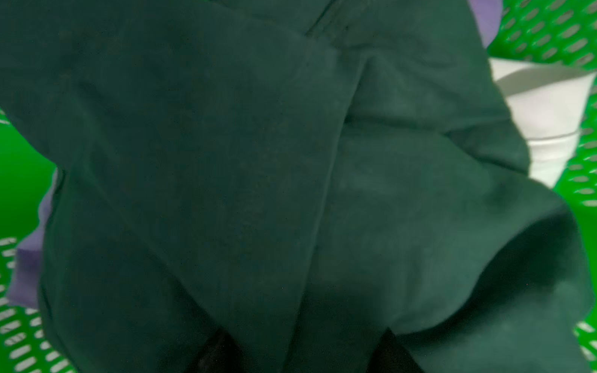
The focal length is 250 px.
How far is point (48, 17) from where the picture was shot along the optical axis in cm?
10.4

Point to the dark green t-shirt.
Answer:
(251, 146)

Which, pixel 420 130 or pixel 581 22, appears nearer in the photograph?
pixel 420 130

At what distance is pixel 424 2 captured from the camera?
10.5cm

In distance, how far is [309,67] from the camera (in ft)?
0.31

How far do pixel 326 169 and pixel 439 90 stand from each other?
0.06 metres

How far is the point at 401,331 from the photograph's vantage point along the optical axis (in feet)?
0.26

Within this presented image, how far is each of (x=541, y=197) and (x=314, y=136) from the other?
90mm

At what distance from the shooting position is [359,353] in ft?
0.26

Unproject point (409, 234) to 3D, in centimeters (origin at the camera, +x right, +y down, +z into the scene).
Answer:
(3.6, 1.5, 8.2)

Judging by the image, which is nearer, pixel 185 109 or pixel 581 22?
pixel 185 109

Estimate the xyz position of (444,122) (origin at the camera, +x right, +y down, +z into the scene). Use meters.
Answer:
(0.057, -0.023, 0.100)

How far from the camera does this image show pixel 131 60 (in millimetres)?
100

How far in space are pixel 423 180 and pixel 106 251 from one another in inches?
4.76

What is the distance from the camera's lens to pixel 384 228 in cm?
8.2

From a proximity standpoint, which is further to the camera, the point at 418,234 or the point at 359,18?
the point at 359,18

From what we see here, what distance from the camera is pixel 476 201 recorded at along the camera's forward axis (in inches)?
3.53

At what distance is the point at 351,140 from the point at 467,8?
82 millimetres
